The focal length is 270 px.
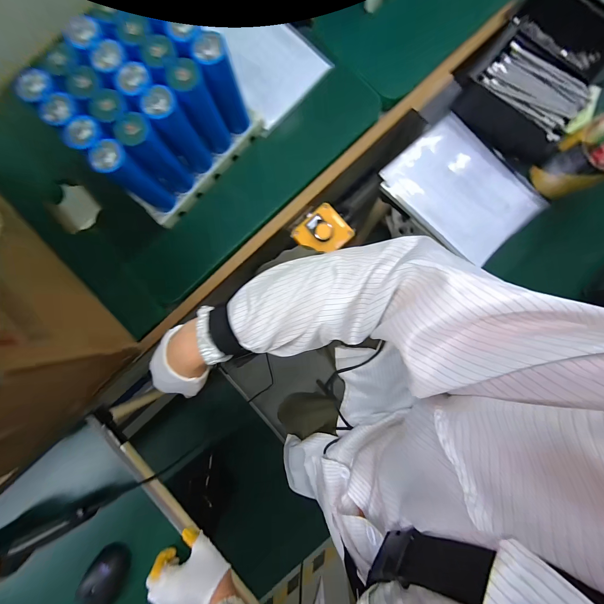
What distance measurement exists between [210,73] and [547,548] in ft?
1.622

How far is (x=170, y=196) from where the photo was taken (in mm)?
431

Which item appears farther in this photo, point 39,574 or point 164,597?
point 39,574

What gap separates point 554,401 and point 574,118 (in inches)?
20.61

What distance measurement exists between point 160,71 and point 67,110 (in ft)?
0.387

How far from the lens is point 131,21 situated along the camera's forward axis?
32.1 cm

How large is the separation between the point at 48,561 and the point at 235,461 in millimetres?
534

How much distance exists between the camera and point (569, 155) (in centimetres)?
40.4

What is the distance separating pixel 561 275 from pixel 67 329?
0.820 meters

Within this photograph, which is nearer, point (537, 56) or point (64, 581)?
point (537, 56)

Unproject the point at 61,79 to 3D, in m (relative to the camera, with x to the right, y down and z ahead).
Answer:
(-0.282, -0.260, 0.320)

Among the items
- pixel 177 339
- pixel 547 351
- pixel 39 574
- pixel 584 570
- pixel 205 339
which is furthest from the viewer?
pixel 39 574

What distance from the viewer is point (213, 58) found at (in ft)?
1.036

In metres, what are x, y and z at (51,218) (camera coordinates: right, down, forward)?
(-0.459, -0.152, 0.500)

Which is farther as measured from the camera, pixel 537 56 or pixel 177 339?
pixel 537 56

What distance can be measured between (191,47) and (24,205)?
1.370ft

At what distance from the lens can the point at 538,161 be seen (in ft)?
1.505

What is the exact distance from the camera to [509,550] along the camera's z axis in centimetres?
13.9

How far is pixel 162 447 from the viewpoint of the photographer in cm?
100.3

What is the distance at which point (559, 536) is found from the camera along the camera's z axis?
5.24 inches

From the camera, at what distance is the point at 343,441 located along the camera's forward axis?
17.55 inches

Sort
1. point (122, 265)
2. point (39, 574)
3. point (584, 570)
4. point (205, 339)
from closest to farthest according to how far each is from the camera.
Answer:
point (584, 570), point (205, 339), point (122, 265), point (39, 574)

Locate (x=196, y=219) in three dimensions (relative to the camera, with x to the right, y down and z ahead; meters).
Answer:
(-0.182, -0.143, 0.470)
